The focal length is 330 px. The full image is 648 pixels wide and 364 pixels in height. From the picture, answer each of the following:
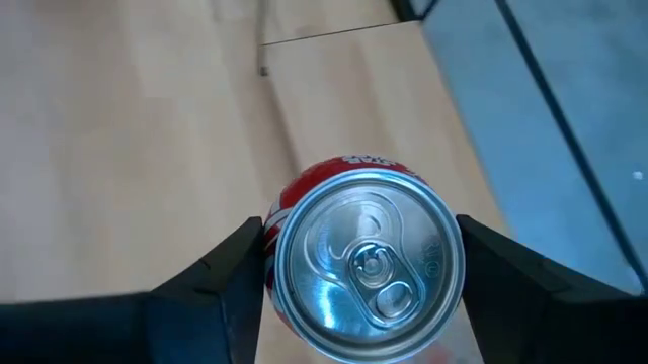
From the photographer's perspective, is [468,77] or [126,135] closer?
[126,135]

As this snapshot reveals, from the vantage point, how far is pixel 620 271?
146.0cm

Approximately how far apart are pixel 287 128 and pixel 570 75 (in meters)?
1.989

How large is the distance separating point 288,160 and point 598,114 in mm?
1993

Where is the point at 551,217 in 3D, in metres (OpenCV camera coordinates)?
(1.019, 0.158, 1.455)

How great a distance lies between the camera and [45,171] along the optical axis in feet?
1.046

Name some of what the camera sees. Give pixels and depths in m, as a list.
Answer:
- red cola can (360, 259): 0.088 m

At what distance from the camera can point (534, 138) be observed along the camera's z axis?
155.4 centimetres

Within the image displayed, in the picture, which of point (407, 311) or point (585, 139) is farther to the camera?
point (585, 139)

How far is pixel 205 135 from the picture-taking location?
36.2cm

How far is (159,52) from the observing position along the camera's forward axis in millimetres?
377

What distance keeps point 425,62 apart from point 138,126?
1.106 ft

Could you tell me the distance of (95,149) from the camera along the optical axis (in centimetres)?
33.4

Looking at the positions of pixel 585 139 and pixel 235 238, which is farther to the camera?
pixel 585 139

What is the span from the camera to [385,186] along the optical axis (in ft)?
0.291

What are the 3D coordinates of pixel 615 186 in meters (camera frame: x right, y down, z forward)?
(1.418, 0.019, 1.578)

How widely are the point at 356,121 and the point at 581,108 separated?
1868mm

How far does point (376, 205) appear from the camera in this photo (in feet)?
0.292
